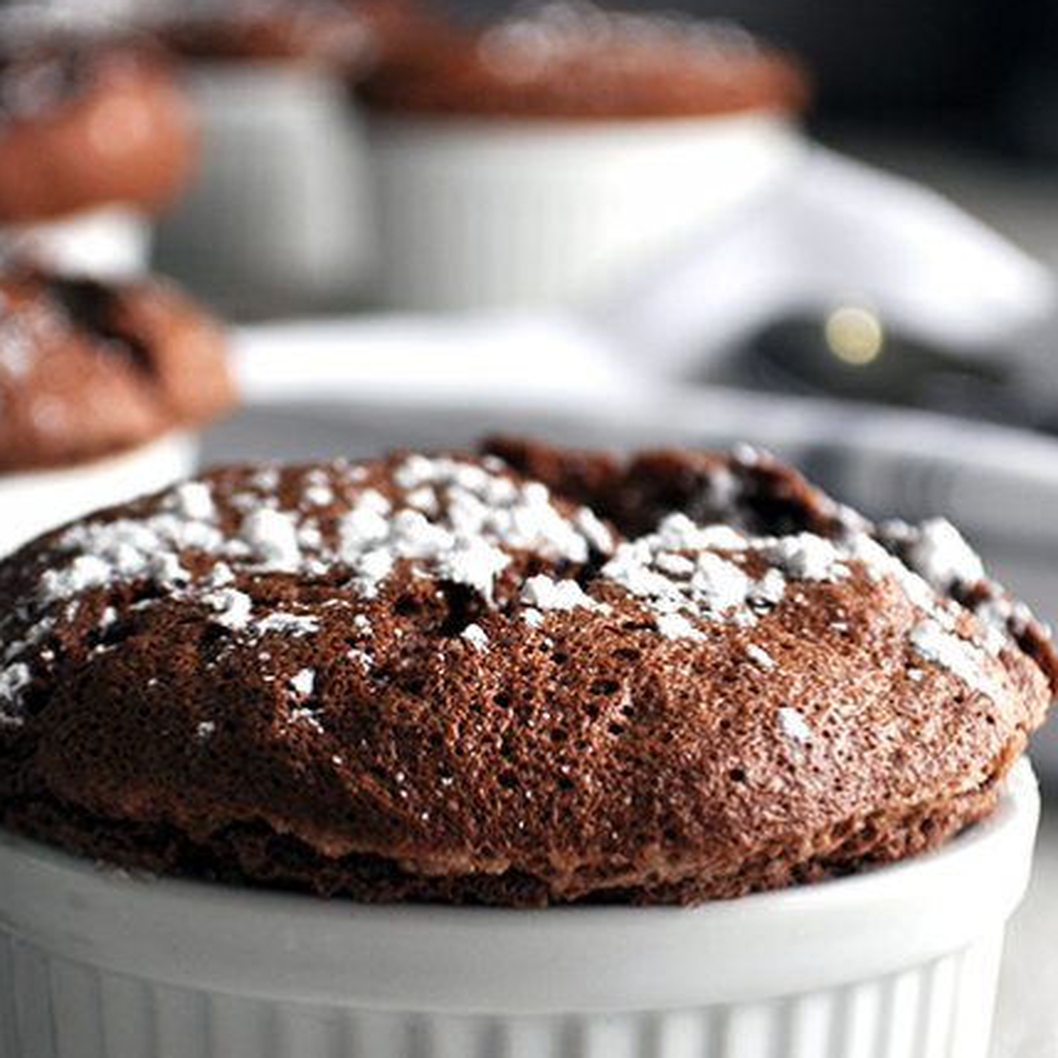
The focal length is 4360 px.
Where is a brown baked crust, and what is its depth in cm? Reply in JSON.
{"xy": [474, 679], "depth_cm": 36.7}
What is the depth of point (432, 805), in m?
0.36
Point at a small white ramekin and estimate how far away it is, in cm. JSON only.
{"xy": [553, 203], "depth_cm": 87.2}
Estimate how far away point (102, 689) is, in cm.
37.2
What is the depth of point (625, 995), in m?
0.36
